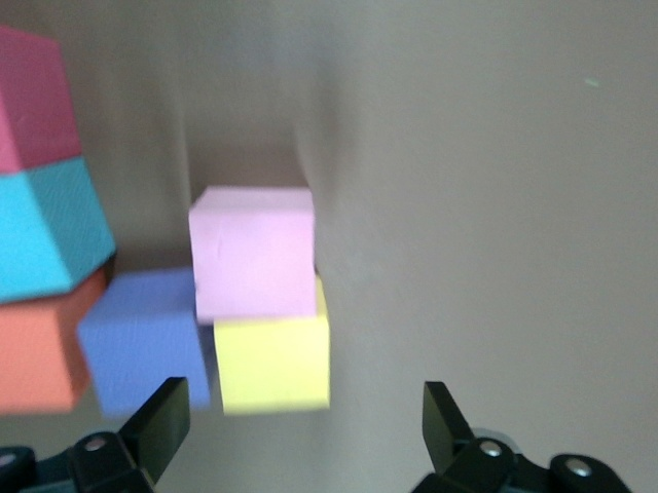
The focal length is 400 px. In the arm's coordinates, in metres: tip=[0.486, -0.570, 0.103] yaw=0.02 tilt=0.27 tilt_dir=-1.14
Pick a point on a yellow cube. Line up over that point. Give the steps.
Yellow cube: at (272, 359)
Where the gripper would land: (301, 332)
Gap right in the picture ≈ -0.016 m
Gap up in the picture ≈ -0.017 m
Picture right, in the arm's axes = (cos(yaw), sin(yaw)) = (cos(0.02), sin(0.02)) = (1.000, 0.020)
Picture up, in the arm's axes = (-sin(yaw), cos(yaw)) = (-0.020, 1.000)
Move = gap right * picture right + gap up * picture up = -0.016 * (1.000, 0.020) + (-0.017) * (-0.020, 1.000) = (-0.016, -0.017) m
Goal = tip + move = (0.486, -0.570) + (-0.016, -0.017) = (0.470, -0.587) m
Length of the move = sqrt((-0.016)^2 + (-0.017)^2) = 0.023 m
Already lined up (within 0.02 m)? 0.023 >= 0.02, so no
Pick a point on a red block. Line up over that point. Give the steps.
Red block: at (44, 375)
Where the gripper would land: (301, 332)
Gap right in the picture ≈ -0.133 m
Gap up in the picture ≈ -0.013 m
Picture right, in the arm's axes = (cos(yaw), sin(yaw)) = (cos(0.02), sin(0.02)) = (1.000, 0.020)
Picture up, in the arm's axes = (-sin(yaw), cos(yaw)) = (-0.020, 1.000)
Move = gap right * picture right + gap up * picture up = -0.133 * (1.000, 0.020) + (-0.013) * (-0.020, 1.000) = (-0.133, -0.016) m
Goal = tip + move = (0.486, -0.570) + (-0.133, -0.016) = (0.353, -0.586) m
Length of the move = sqrt((-0.133)^2 + (-0.016)^2) = 0.134 m
Already lined up (within 0.02 m)? 0.134 >= 0.02, so no
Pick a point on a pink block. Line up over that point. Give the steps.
Pink block: at (252, 233)
Where the gripper would land: (301, 332)
Gap right in the picture ≈ -0.022 m
Gap up in the picture ≈ 0.056 m
Picture right, in the arm's axes = (cos(yaw), sin(yaw)) = (cos(0.02), sin(0.02)) = (1.000, 0.020)
Picture up, in the arm's axes = (-sin(yaw), cos(yaw)) = (-0.020, 1.000)
Move = gap right * picture right + gap up * picture up = -0.022 * (1.000, 0.020) + 0.056 * (-0.020, 1.000) = (-0.023, 0.056) m
Goal = tip + move = (0.486, -0.570) + (-0.023, 0.056) = (0.463, -0.514) m
Length of the move = sqrt((-0.023)^2 + 0.056^2) = 0.061 m
Already lined up (within 0.02 m)? 0.061 >= 0.02, so no
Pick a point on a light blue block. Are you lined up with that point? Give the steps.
Light blue block: at (56, 235)
Where the gripper would land: (301, 332)
Gap right in the picture ≈ -0.116 m
Gap up in the picture ≈ 0.058 m
Picture right, in the arm's axes = (cos(yaw), sin(yaw)) = (cos(0.02), sin(0.02)) = (1.000, 0.020)
Picture up, in the arm's axes = (-sin(yaw), cos(yaw)) = (-0.020, 1.000)
Move = gap right * picture right + gap up * picture up = -0.116 * (1.000, 0.020) + 0.058 * (-0.020, 1.000) = (-0.117, 0.056) m
Goal = tip + move = (0.486, -0.570) + (-0.117, 0.056) = (0.369, -0.514) m
Length of the move = sqrt((-0.117)^2 + 0.056^2) = 0.130 m
Lined up (within 0.02 m)? 0.130 >= 0.02, so no
